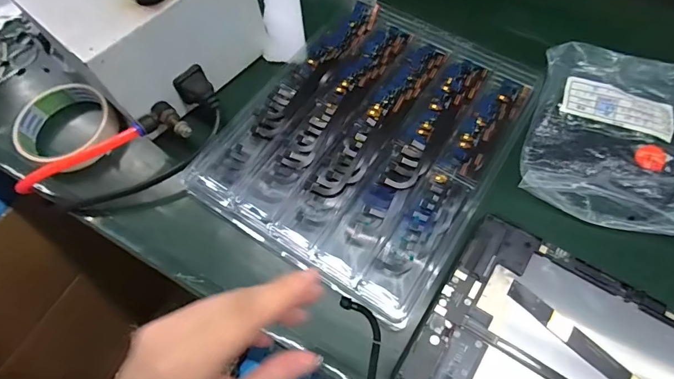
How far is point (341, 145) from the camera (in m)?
0.355
